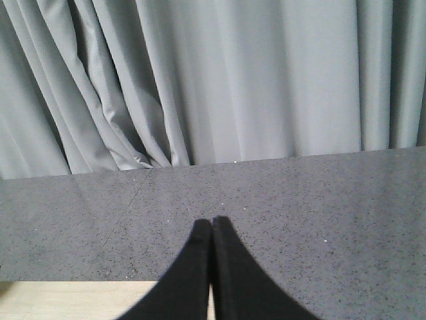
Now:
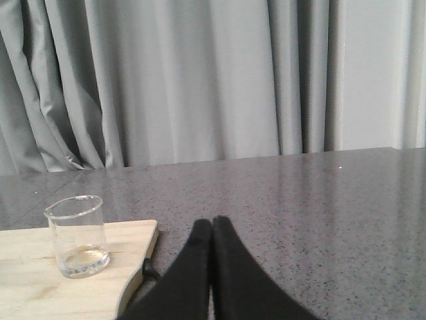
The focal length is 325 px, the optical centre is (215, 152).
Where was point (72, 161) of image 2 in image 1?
[140, 160]
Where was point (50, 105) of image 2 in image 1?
[112, 111]
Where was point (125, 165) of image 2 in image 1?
[191, 163]
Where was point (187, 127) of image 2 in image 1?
[254, 124]
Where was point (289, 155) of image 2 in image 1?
[372, 151]
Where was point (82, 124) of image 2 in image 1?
[146, 128]
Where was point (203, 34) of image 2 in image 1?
[271, 18]
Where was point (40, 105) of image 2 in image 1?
[103, 111]
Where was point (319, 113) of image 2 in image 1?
[415, 102]
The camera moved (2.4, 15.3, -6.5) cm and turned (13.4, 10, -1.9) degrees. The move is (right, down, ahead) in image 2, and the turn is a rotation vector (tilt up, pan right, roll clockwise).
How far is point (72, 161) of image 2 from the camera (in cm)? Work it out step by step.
Match in image 1: (140, 160)
Lens distortion: small
With the camera's turn undone = (140, 160) rotated by (-13.4, -10, 1.9) degrees = (71, 237)
Shift in y = 237 - 161 = 76 px
Pixels from centre = 237 - 152 = 85 px
Depth = (focal length × move down - pixels from centre × move ahead) / shift = (325 × 15.3 - 85 × (-6.5)) / 76 = (4972.5 - (-552.5)) / 76 = 5525 / 76 = 72.7 cm
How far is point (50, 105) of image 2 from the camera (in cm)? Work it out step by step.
Match in image 1: (112, 111)
Lens distortion: small
With the camera's turn undone = (112, 111) rotated by (-13.4, -10, 1.9) degrees = (46, 183)
Shift in y = 183 - 105 = 78 px
Pixels from centre = 183 - 152 = 31 px
Depth = (focal length × move down - pixels from centre × move ahead) / shift = (325 × 15.3 - 31 × (-6.5)) / 78 = (4972.5 - (-201.5)) / 78 = 5174 / 78 = 66.3 cm
